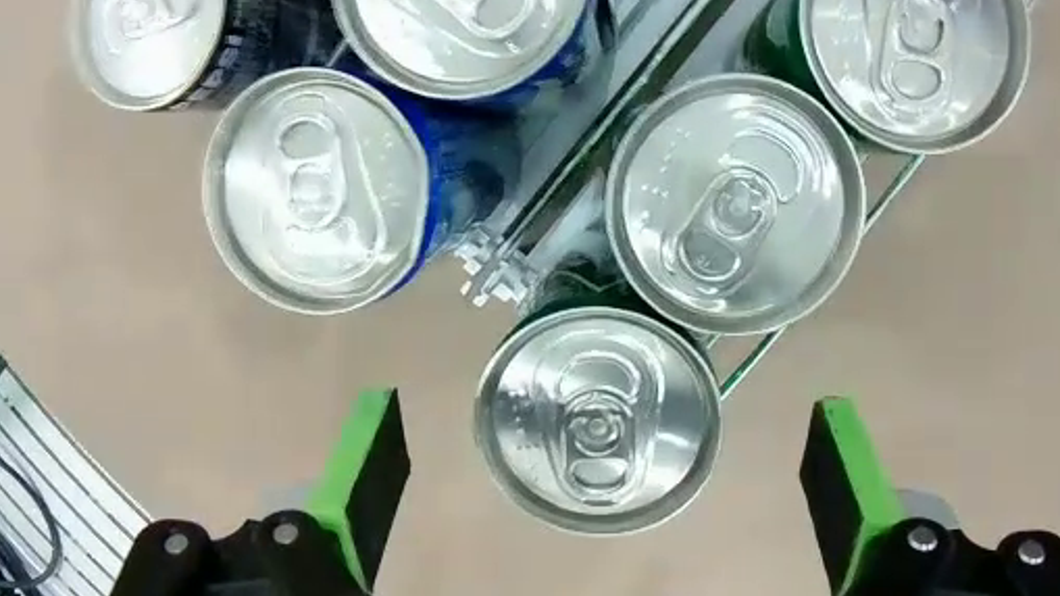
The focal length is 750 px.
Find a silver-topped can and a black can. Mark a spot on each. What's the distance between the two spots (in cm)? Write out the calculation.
Silver-topped can: at (738, 182), depth ≈ 14.4 cm
Black can: at (186, 15), depth ≈ 16.1 cm
Difference across the image ≈ 13.4 cm
Depth difference = 16.1 − 14.4 = 1.7 cm
Total distance = √(difference across the image² + depth difference²) = √(13.4² + 1.7²) = 13.5 cm
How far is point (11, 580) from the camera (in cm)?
46.3
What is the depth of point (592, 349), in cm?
14.7
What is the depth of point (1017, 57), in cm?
13.9
